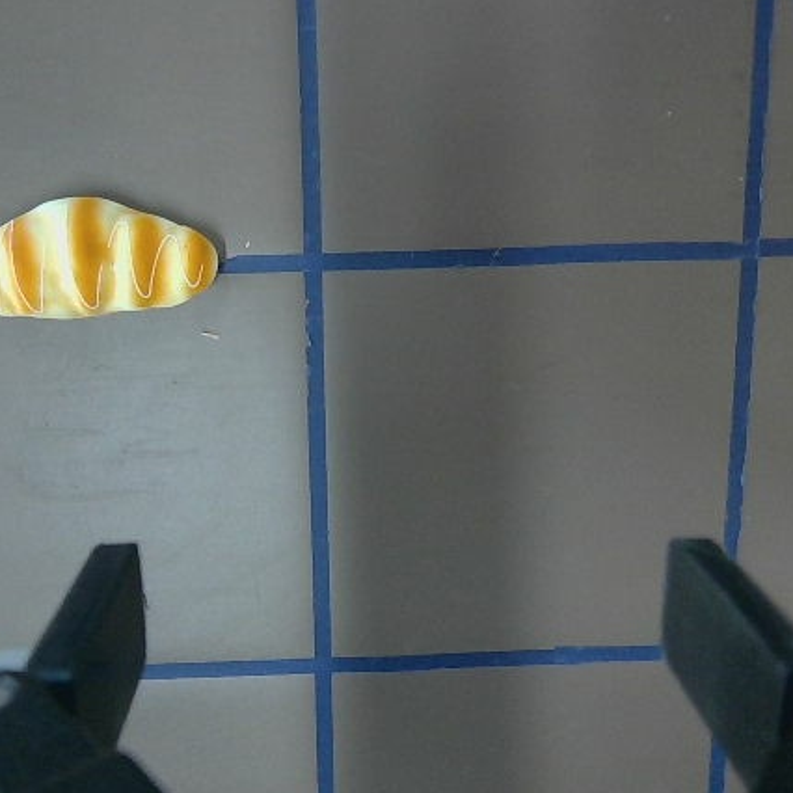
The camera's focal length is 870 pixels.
[request] Would you say the toy bread roll @ (82,261) is left or right of the gripper? Answer in a sentence.
[reply] To bring the tool in line with the toy bread roll @ (82,261), nudge it left.
[request] how far till the fingertips are even with the toy bread roll @ (82,261)
Answer in a sentence.
[reply] For the fingertips to be even with the toy bread roll @ (82,261), the arm must advance 29.1 cm.
